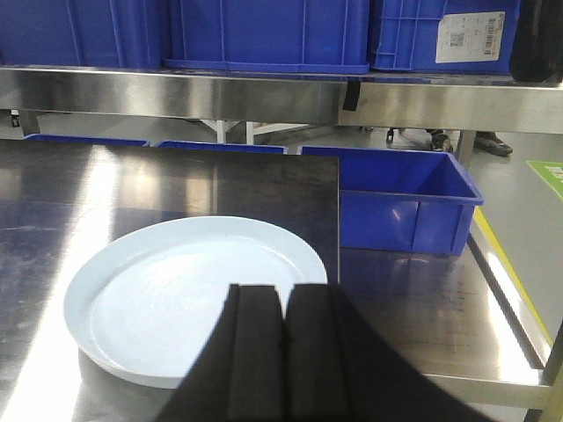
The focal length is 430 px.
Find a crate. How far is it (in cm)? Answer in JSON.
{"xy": [405, 45], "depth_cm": 69.8}
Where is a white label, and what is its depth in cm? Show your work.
Position in the image: (468, 37)
Endpoints: (437, 38), (502, 36)
Apparent span = √((502 − 437)² + (38 − 36)²) = 65 px
Real span ≈ 9.6 cm
Distance = focal length × real span ÷ apparent span = 430 × 9.6 ÷ 65 = 63.5 cm
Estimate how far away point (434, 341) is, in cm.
89.6
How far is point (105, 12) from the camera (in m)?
0.631
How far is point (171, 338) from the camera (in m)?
0.289
